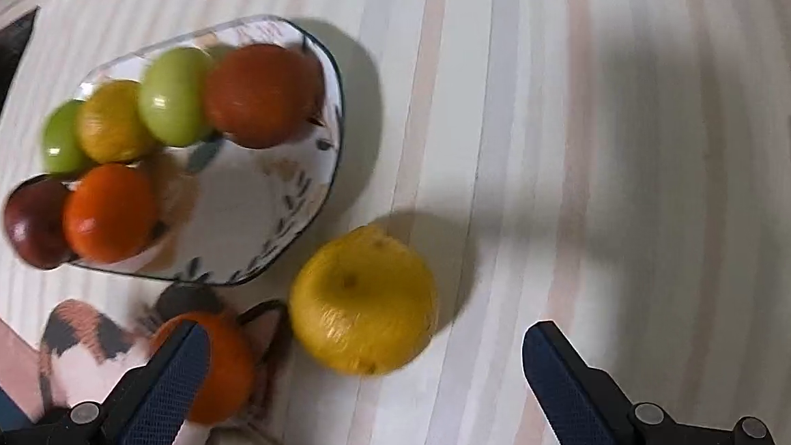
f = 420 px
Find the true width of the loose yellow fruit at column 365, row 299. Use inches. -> roughly 2.3 in
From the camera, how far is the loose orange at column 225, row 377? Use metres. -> Maybe 0.192 m.
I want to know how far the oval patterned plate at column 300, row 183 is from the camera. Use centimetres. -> Maybe 22.1 cm.
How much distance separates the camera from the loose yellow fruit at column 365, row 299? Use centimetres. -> Approximately 15.4 cm.
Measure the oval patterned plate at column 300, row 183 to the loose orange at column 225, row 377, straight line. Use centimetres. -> Around 10.8 cm, point to point.
